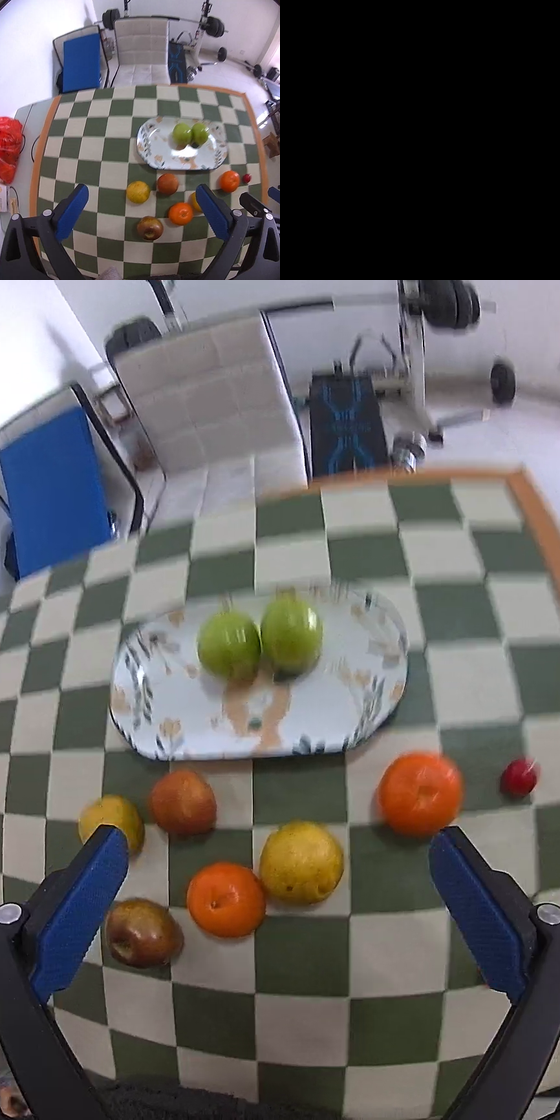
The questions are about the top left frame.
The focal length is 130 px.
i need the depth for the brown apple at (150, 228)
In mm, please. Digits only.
246
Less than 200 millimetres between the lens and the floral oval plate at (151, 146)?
No
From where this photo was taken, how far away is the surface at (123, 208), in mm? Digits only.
315
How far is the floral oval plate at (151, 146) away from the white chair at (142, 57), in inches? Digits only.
34.2
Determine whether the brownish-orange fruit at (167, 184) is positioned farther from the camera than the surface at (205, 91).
No
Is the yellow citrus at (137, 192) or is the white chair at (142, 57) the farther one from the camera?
white chair
